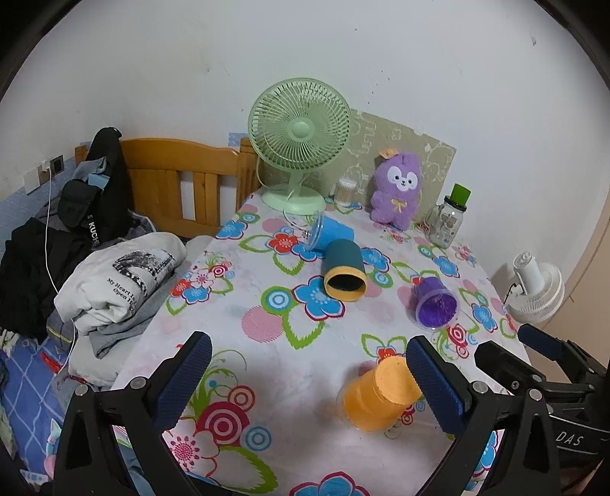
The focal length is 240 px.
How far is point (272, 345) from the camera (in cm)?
28.2
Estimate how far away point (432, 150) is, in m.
0.574
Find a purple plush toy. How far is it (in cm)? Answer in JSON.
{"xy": [397, 178], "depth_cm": 57.3}
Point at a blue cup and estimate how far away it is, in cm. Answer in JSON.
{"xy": [327, 229], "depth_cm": 42.3}
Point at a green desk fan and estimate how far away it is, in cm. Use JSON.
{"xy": [299, 121], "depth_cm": 39.8}
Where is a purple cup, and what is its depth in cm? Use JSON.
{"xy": [437, 307], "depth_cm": 37.7}
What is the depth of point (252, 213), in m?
0.540
